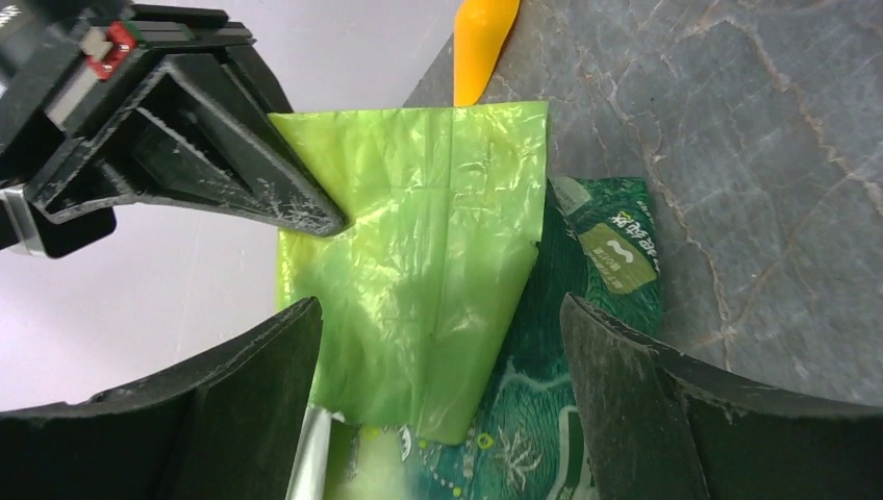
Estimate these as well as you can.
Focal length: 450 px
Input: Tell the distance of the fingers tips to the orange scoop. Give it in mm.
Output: 352 mm.
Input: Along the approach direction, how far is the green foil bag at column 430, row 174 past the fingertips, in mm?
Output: 49 mm.
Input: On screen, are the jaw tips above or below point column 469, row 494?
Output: Above.
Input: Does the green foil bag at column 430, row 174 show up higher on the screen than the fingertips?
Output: Yes.
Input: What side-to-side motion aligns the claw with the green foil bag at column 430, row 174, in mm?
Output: Left 5 mm.
